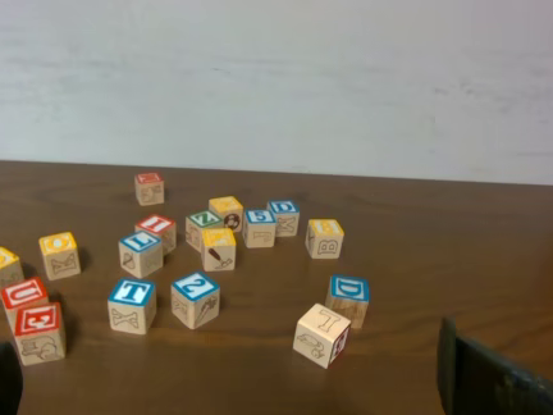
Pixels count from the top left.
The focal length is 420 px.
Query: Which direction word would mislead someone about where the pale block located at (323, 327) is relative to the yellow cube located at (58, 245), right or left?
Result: Left
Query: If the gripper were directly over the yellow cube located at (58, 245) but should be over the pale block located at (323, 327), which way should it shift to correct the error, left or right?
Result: Right
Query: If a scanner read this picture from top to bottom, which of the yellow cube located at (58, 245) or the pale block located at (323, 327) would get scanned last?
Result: The pale block
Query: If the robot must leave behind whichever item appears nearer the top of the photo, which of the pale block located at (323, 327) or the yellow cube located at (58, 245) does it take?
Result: The pale block
